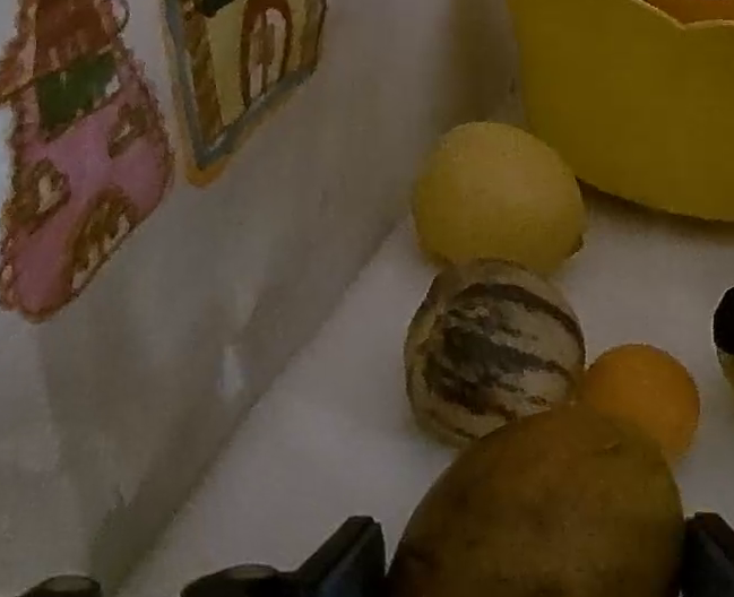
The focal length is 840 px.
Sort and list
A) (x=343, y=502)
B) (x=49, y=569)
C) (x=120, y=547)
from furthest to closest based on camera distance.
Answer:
1. (x=343, y=502)
2. (x=120, y=547)
3. (x=49, y=569)

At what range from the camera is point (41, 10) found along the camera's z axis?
0.409ft

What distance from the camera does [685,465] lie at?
0.708ft

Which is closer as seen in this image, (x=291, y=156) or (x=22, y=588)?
(x=22, y=588)

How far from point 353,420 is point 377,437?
0.010 meters

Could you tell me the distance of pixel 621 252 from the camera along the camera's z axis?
1.051 feet

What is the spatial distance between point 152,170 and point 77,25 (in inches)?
1.43

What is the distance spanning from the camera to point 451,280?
8.73 inches

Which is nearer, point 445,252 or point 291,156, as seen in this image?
point 291,156

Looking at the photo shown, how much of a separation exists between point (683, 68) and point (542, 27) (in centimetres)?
6.3

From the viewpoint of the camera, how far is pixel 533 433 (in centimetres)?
14.0

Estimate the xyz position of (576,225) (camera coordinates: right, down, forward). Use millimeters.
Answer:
(73, -26, 287)

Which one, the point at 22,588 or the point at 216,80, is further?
the point at 216,80

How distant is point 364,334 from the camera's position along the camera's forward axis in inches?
10.76

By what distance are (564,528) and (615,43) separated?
0.218m

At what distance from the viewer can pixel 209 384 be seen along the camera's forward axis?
0.686ft

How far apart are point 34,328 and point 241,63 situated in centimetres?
8.4

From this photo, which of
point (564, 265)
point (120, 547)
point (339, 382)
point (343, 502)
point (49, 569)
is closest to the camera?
point (49, 569)

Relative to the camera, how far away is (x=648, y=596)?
0.404ft

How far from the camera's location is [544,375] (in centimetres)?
20.3

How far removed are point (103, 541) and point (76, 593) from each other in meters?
0.072

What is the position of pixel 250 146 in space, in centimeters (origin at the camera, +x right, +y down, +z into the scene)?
(-2.9, -3.7, 20.3)

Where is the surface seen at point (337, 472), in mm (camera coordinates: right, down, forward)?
(-8, 45, 218)
